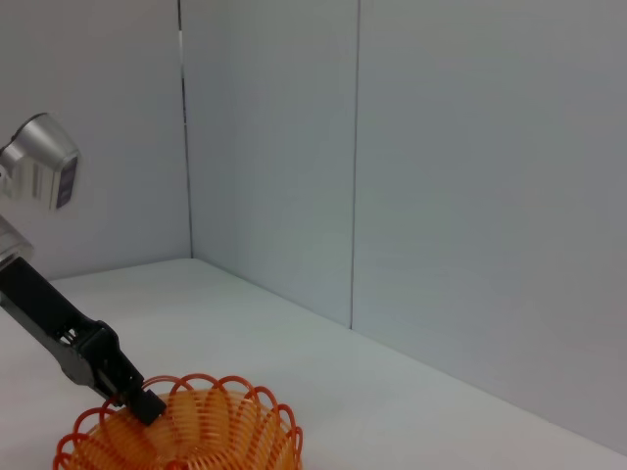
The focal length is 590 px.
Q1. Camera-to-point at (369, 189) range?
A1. 56.9 centimetres

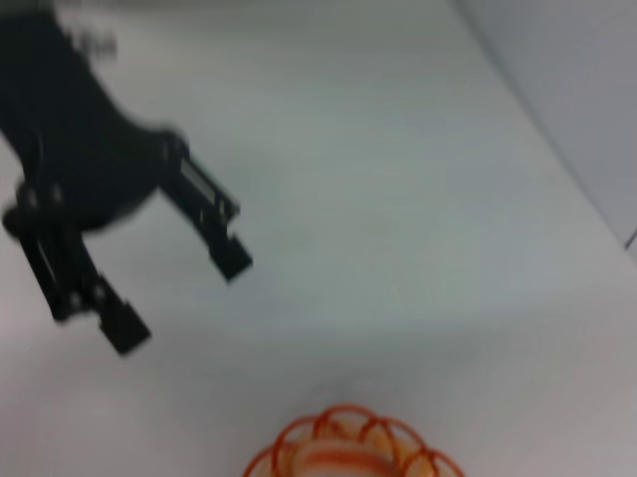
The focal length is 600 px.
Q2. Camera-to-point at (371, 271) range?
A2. 41.6 centimetres

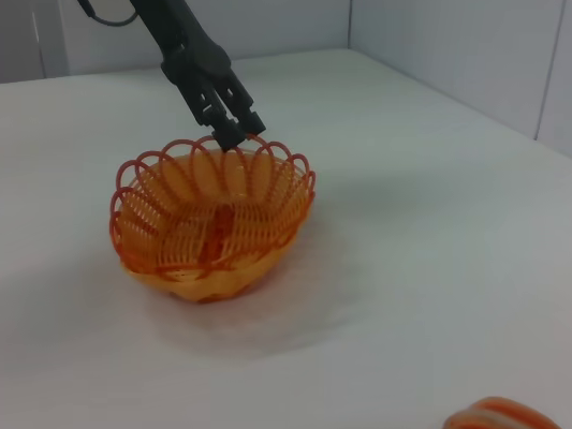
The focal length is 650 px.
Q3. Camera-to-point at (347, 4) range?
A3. 85.9 centimetres

